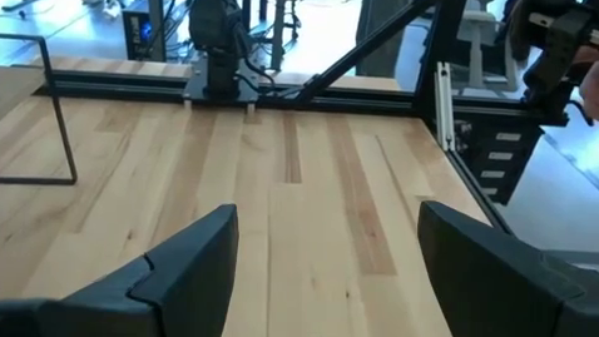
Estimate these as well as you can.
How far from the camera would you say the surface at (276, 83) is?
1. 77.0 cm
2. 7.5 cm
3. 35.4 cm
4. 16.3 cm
1.
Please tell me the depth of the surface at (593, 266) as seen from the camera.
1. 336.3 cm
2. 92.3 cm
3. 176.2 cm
3.
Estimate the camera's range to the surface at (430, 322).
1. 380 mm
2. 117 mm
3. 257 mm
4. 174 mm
1.
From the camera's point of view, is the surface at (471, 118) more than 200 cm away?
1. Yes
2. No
2.
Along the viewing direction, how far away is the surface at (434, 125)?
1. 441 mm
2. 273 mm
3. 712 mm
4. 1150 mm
3.
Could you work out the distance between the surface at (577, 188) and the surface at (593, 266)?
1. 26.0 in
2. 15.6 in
1.
